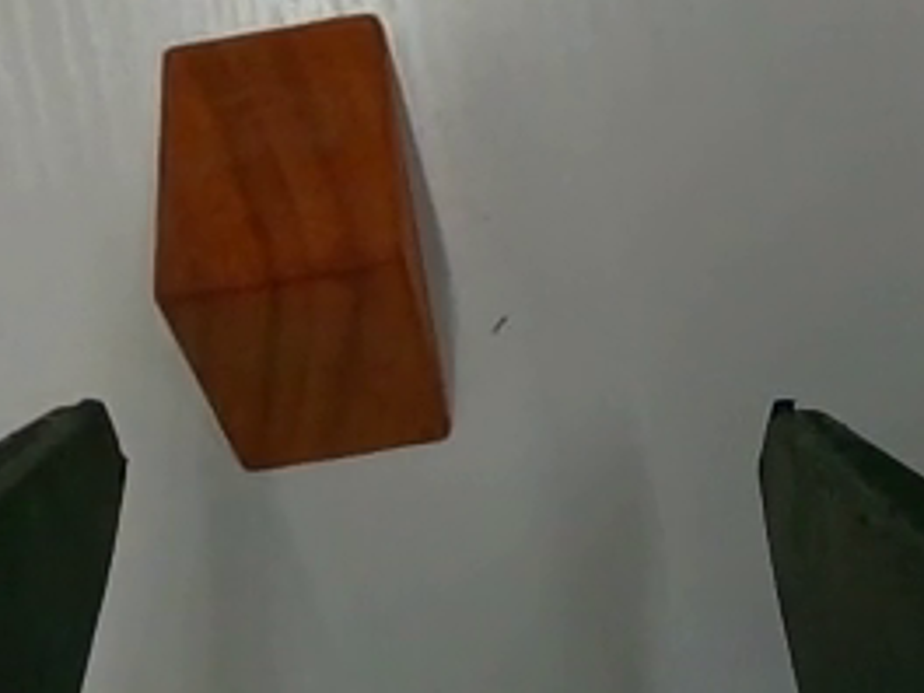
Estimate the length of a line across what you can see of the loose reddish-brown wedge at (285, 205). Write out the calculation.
Actual span ~ 5.7 cm
Edges: (263, 28), (317, 459)
Span in the image = sqrt((317 - 263)**2 + (459 - 28)**2) = 434 px
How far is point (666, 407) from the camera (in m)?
0.187
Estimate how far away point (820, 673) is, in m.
0.129
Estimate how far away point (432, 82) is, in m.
0.181
